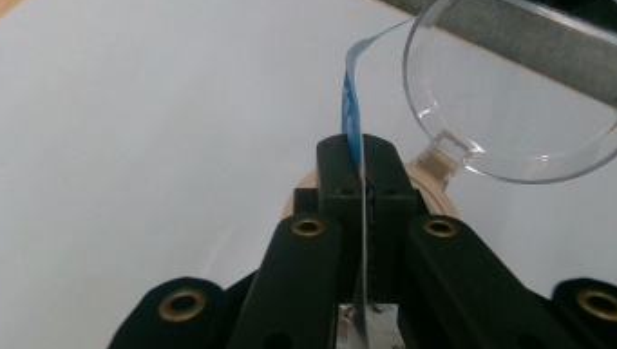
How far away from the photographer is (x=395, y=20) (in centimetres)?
34.2

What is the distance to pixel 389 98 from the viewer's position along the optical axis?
30.7 cm

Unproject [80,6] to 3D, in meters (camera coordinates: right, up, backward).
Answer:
(-0.177, 0.131, -0.312)

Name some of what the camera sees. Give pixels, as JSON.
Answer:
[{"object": "clear plastic cup", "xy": [529, 69]}]

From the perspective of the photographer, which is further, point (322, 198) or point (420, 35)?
point (420, 35)

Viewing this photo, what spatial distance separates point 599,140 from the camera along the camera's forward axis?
126 mm

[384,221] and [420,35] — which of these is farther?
[420,35]

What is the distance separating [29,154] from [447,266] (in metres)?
0.280

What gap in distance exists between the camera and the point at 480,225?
270 mm

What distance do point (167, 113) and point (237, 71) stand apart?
0.201ft

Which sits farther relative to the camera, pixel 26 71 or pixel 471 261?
pixel 26 71

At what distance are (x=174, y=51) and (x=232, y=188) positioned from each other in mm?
123

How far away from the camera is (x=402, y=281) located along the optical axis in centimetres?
8.3

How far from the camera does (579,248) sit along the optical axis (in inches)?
10.67

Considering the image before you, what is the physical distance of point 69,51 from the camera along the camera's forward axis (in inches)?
11.58

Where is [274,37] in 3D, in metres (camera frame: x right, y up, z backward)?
(-0.027, 0.111, -0.320)

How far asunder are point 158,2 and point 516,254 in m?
0.334

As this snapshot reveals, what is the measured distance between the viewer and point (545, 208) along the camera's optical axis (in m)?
0.281
